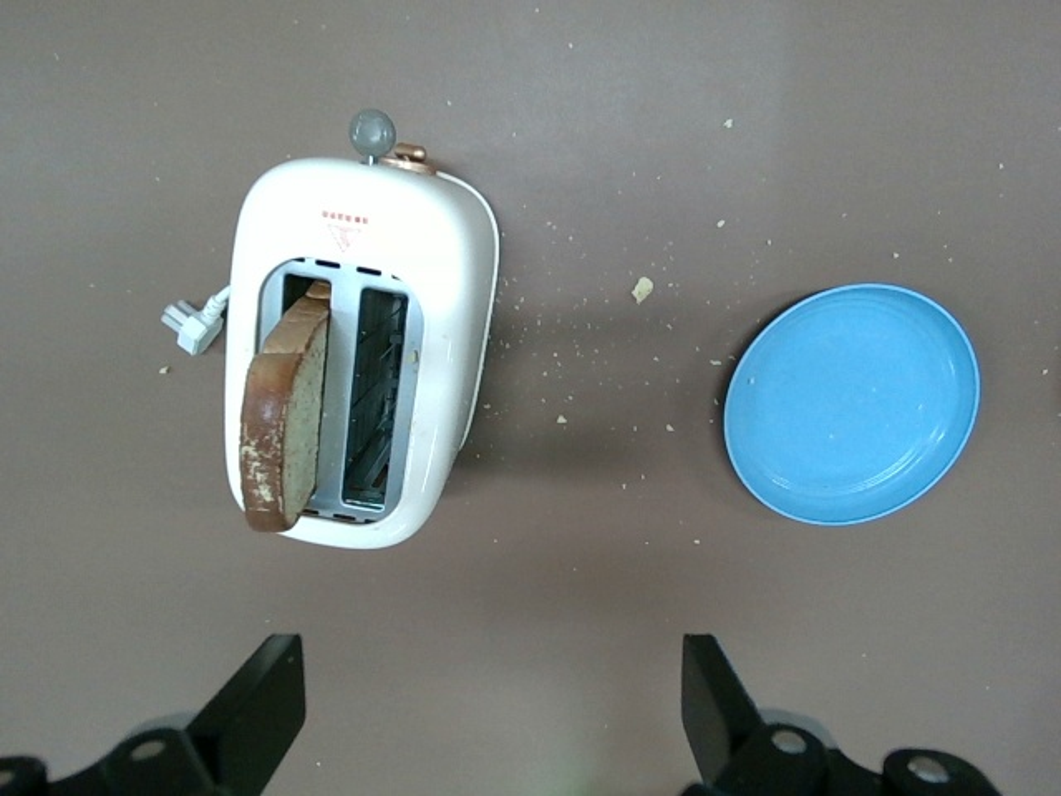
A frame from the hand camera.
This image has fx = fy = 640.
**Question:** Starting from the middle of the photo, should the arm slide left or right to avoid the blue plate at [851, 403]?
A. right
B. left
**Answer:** B. left

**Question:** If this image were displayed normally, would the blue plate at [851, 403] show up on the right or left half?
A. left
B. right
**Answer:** B. right

